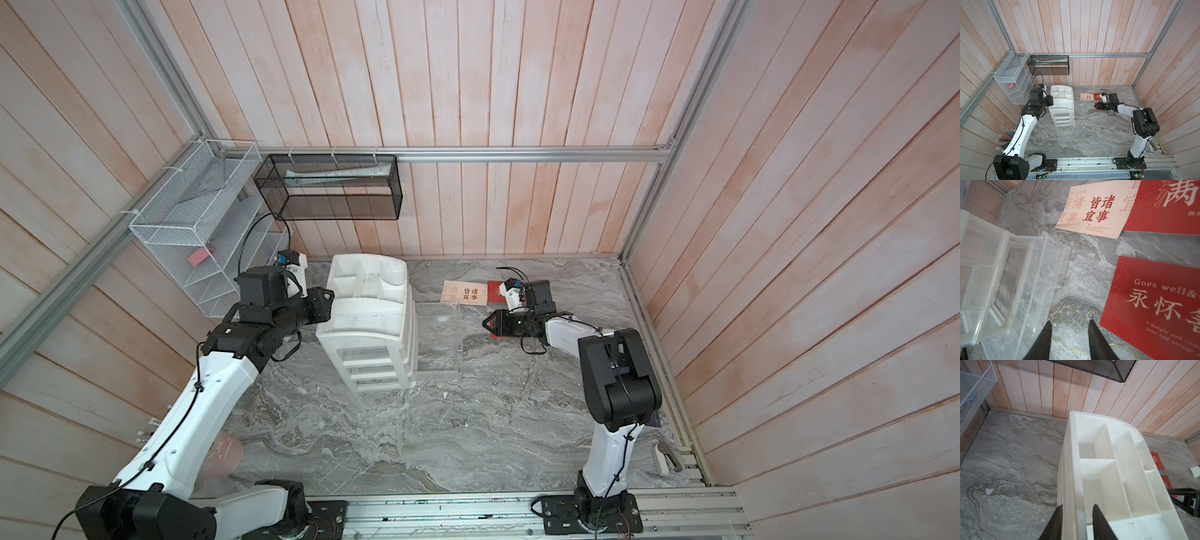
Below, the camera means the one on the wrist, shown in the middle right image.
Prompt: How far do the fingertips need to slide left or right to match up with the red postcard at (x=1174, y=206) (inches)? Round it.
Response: Just about 5 in to the right.

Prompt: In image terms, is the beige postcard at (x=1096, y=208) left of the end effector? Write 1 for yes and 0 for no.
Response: 0

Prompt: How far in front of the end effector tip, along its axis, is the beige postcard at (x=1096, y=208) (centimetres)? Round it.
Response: 14 cm from the fingertips.

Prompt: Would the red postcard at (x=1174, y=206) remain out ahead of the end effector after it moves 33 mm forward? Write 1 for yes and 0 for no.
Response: 1

